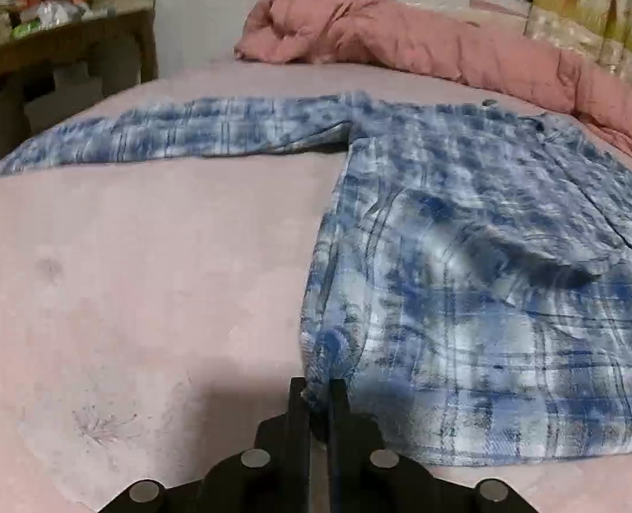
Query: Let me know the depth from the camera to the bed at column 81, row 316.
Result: 14.8 cm.
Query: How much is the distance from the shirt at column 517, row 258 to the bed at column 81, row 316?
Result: 24.2 cm.
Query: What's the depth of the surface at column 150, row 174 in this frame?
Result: 27.1 cm.
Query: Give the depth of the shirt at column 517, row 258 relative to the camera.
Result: 19.1 cm.
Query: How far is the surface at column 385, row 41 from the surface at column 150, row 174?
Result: 73.9 cm.
